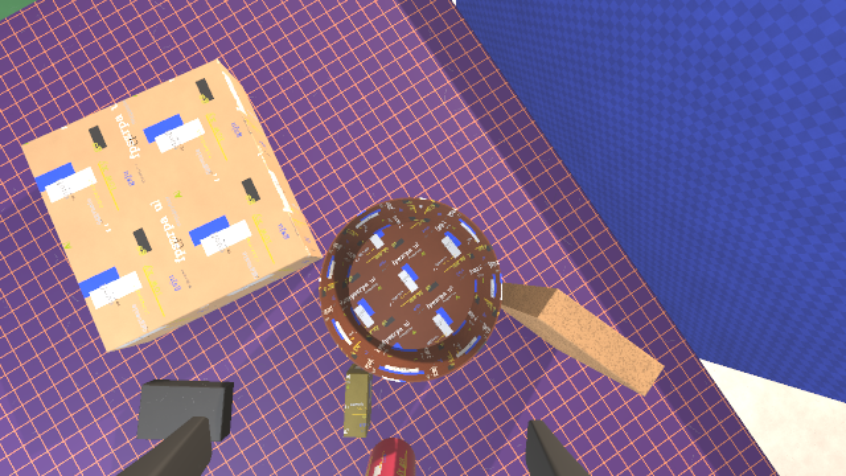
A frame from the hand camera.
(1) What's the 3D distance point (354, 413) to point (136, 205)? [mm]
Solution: 312
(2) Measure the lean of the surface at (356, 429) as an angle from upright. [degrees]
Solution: 90
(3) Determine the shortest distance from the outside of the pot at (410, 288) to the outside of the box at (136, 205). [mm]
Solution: 26
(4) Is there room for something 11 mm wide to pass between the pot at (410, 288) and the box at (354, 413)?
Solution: Yes.
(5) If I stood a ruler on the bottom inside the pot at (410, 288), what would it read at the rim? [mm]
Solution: 91
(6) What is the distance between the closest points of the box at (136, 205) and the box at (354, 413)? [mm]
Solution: 127
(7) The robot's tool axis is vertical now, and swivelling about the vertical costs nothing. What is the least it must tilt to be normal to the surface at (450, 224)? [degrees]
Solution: 82
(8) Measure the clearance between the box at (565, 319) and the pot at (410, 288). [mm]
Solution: 9
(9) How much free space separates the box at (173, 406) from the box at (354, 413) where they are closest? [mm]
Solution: 135
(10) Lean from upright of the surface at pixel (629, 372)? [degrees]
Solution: 89
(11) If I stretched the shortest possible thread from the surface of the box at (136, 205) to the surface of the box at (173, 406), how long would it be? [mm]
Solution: 43
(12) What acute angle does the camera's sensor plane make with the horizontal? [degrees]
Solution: 5
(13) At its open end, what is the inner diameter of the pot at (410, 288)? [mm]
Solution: 171
